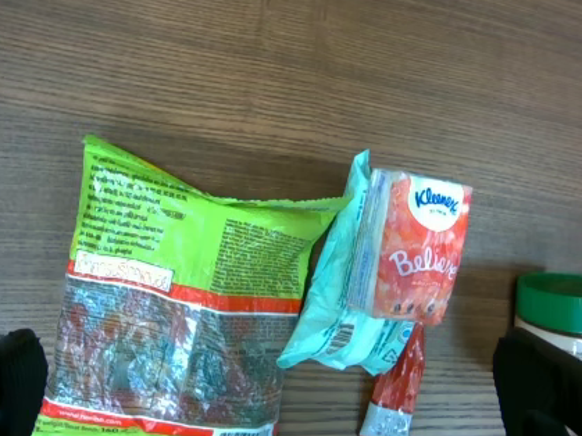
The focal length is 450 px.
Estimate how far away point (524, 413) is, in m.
0.085
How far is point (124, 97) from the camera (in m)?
0.245
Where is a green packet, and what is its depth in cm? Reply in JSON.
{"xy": [189, 261], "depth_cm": 23.0}
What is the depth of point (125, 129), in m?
0.246
